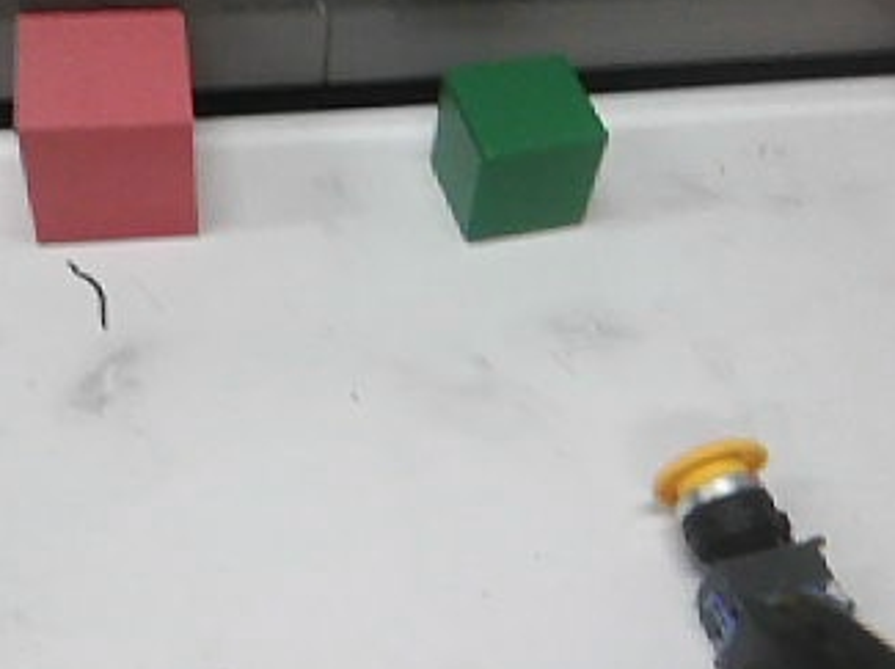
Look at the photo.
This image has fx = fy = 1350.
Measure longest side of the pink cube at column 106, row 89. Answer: In the real world, the longest dimension of the pink cube at column 106, row 89 is about 8.1 cm.
